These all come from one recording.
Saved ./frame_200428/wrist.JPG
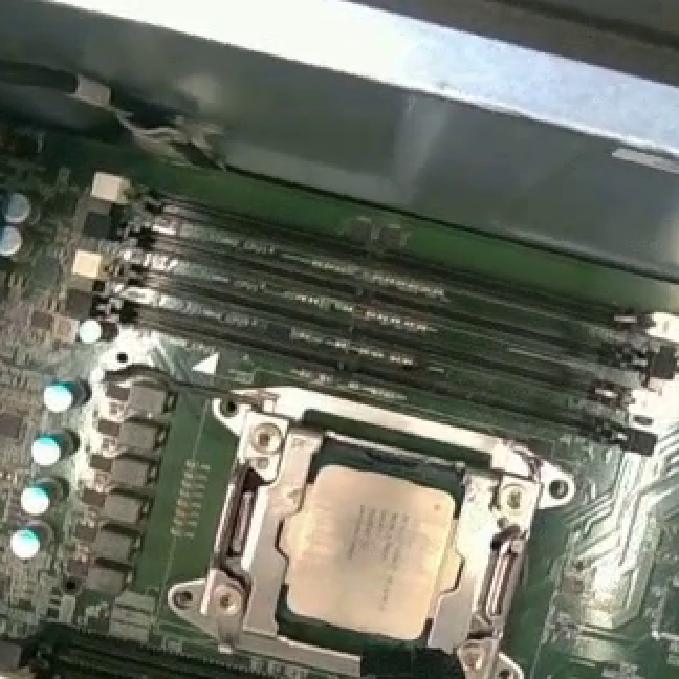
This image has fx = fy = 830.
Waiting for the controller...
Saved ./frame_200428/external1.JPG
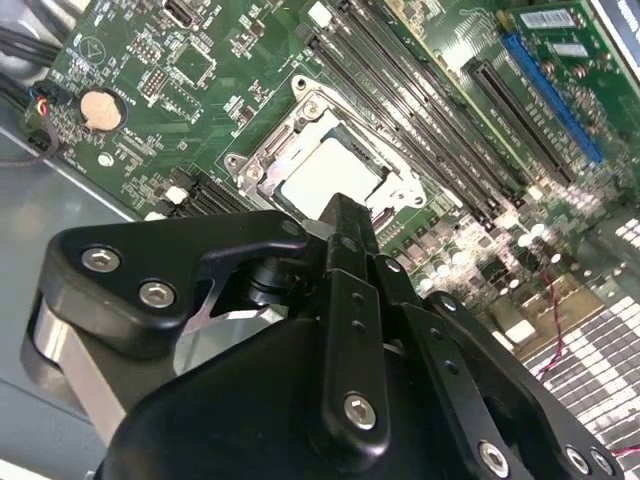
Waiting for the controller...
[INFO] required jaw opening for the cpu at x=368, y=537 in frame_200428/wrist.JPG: 0.045 metres
